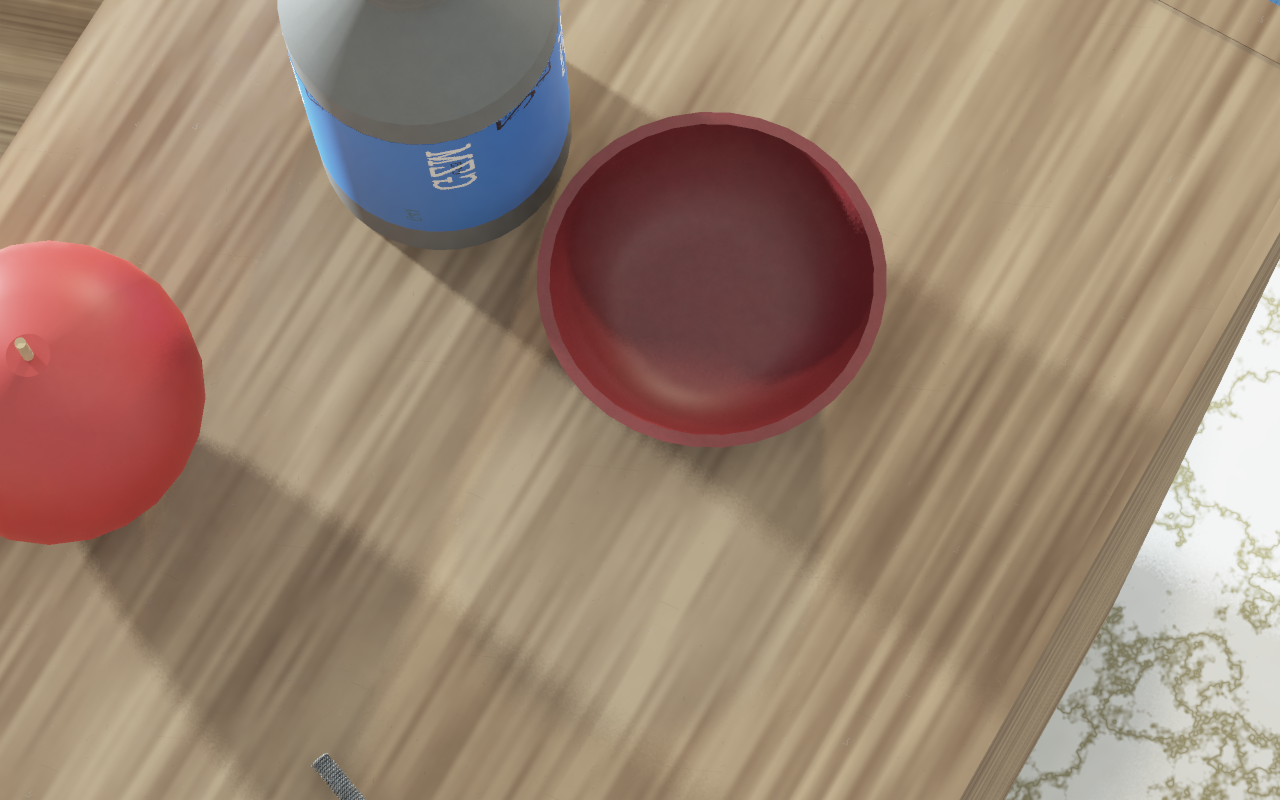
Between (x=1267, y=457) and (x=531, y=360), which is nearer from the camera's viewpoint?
(x=531, y=360)

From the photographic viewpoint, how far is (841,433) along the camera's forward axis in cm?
91.4

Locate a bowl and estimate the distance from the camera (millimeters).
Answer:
(711, 279), 920 millimeters

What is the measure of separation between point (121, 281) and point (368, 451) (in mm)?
78

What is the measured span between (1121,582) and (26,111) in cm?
45.2

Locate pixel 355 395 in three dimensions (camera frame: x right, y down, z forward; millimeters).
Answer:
(-67, -1, 918)

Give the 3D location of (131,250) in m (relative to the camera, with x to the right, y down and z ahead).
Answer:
(-0.122, -0.036, 0.929)

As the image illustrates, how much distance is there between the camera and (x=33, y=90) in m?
1.457

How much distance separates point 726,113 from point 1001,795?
0.540 m

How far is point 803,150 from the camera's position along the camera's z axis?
2.975ft

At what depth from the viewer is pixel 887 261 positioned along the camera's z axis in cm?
92.4

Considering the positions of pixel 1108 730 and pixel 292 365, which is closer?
pixel 292 365

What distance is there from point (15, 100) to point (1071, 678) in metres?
0.461

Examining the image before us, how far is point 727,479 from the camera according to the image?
35.88 inches

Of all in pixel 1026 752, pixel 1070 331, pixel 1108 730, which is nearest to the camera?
pixel 1070 331

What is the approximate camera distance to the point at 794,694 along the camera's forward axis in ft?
2.946

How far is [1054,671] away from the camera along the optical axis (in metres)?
1.134

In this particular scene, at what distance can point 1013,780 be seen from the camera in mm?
1472
